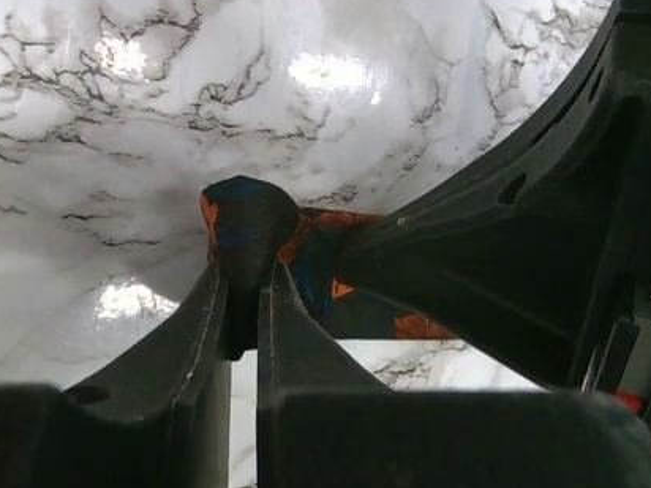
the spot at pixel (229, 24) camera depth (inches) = 7.4
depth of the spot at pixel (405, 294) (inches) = 7.9
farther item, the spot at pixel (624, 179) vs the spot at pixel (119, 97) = spot at pixel (119, 97)
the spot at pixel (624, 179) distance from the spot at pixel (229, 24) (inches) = 4.8
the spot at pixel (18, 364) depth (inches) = 6.7
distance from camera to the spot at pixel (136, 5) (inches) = 6.7
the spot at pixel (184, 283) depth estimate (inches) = 7.6
